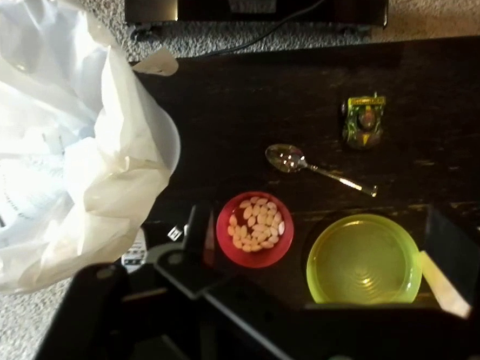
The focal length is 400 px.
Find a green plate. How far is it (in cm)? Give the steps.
Position in the image: (365, 262)
Opposite edges: (307, 259), (420, 259)
Apparent size = 420 - 307 = 113 px
True size ≈ 18.1 cm
Distance from the camera = focal length · true size / apparent size = 400 · 18.1 / 113 = 64.1 cm
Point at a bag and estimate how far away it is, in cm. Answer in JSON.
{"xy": [33, 153], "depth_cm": 47.8}
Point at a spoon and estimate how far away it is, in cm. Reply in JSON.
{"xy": [319, 172], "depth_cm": 65.2}
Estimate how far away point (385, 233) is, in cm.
65.1
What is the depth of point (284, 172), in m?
0.657
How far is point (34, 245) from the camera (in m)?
0.366
